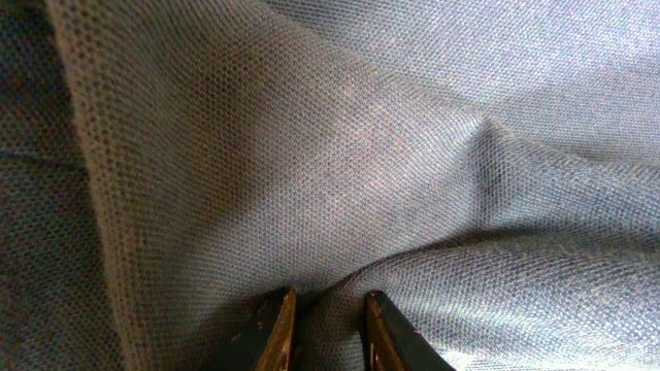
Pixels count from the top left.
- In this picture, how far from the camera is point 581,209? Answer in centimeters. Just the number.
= 9.6
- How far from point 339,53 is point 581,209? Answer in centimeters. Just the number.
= 8.2
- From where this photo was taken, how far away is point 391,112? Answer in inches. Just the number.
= 3.3
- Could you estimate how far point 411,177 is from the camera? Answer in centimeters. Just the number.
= 8.8
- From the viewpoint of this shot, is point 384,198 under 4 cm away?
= No.
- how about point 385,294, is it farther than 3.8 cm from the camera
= Yes.
